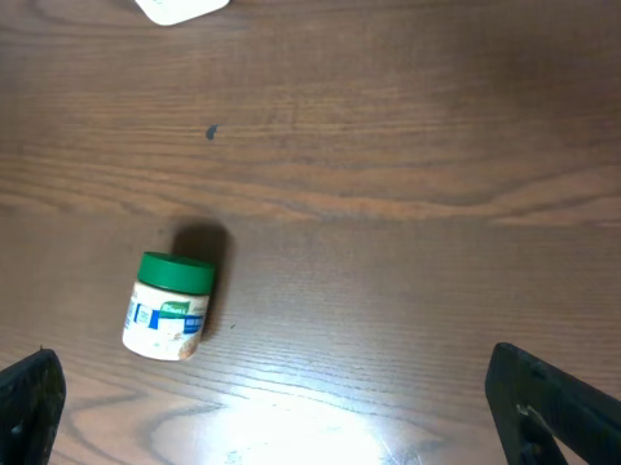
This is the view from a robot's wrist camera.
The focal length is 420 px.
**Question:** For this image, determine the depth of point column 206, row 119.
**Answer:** 16.2 inches.

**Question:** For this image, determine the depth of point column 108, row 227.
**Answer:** 16.7 inches.

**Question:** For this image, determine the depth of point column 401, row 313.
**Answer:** 14.4 inches.

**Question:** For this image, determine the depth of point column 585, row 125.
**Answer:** 13.9 inches.

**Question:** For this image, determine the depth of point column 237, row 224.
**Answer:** 15.7 inches.

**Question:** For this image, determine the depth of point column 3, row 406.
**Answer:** 2.8 inches.

